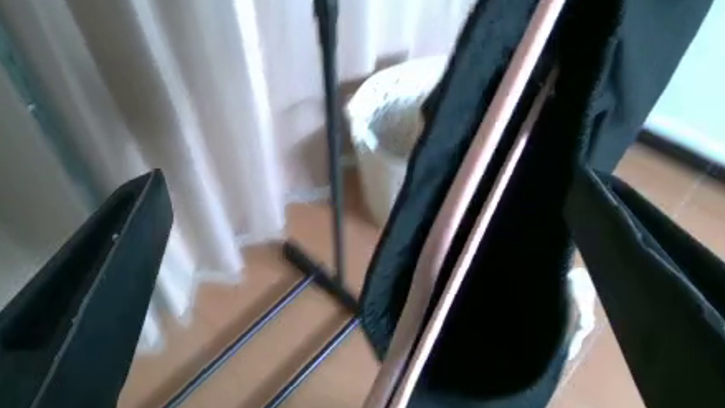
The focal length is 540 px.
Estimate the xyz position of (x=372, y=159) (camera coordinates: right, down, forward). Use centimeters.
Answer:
(2.1, -10.2, 124.1)

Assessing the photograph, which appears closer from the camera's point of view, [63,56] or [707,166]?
[63,56]

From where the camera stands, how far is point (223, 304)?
4.369ft

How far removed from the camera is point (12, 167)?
0.784m

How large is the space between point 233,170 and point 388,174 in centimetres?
35.3

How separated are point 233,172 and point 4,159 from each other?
20.19 inches

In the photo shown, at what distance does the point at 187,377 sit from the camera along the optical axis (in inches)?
47.79

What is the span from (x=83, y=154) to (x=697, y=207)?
1.529 m

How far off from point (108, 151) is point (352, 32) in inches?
24.57

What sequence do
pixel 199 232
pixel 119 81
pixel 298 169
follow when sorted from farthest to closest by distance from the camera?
1. pixel 298 169
2. pixel 199 232
3. pixel 119 81

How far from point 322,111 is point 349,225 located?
334 millimetres

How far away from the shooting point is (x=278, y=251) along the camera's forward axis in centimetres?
143.2

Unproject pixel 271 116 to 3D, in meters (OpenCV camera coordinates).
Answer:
(-0.217, -0.208, 1.272)

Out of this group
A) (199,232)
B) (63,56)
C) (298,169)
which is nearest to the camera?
(63,56)

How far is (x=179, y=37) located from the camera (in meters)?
0.915

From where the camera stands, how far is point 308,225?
1.484 meters

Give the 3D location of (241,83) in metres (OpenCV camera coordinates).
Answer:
(-0.233, -0.232, 1.025)

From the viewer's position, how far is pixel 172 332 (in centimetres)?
128.7

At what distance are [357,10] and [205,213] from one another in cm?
56.5

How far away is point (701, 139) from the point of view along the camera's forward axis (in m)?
1.532

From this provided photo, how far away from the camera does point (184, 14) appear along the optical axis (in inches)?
34.74

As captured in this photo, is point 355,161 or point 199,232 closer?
point 199,232

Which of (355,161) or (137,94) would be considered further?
(355,161)
